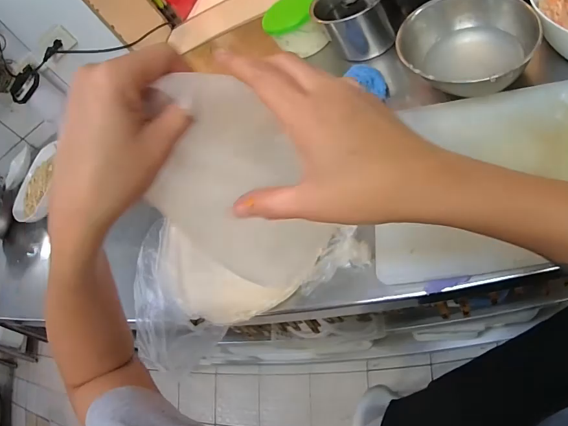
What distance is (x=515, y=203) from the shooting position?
0.639 ft

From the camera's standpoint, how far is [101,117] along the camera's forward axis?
18.2cm

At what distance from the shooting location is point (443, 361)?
107.8 cm

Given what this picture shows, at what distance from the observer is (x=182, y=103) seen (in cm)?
21.6

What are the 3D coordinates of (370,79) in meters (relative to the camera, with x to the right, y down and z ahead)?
(0.110, -0.176, 0.494)

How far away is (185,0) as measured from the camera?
1051 mm

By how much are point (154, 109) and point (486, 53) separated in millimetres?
405

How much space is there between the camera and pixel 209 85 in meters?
0.23

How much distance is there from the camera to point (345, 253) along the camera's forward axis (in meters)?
0.40

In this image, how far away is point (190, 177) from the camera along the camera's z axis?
0.26 metres

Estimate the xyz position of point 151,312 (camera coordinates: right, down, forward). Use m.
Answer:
(-0.178, 0.129, 0.495)

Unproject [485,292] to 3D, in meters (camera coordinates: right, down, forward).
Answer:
(0.241, 0.100, 0.435)

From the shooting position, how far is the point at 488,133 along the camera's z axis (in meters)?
0.38
